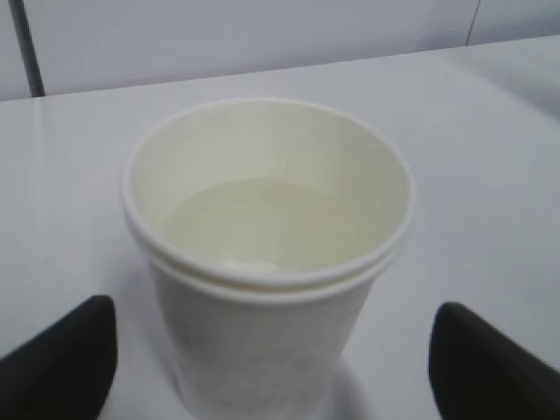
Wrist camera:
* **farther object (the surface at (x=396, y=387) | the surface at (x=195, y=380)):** surface at (x=396, y=387)
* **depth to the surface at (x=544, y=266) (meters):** 0.221
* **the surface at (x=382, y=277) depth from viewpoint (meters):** 0.206
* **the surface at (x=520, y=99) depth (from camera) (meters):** 0.364
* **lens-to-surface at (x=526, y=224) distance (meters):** 0.244
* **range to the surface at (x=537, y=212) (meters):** 0.253
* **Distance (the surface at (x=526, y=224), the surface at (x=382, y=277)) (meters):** 0.091
